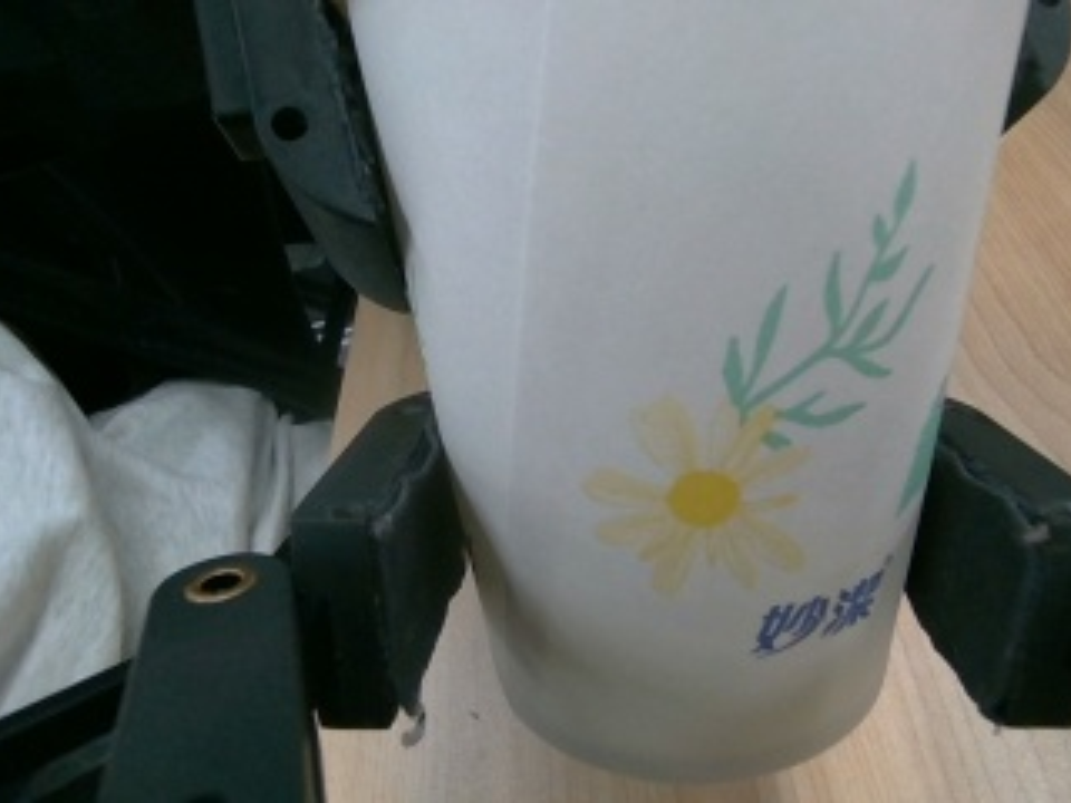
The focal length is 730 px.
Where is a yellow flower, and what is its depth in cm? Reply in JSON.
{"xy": [694, 513], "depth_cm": 6.9}
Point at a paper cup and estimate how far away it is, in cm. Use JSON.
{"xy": [694, 168], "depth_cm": 5.5}
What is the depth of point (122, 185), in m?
0.346
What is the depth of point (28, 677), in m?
0.194
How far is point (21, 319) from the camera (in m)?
0.266
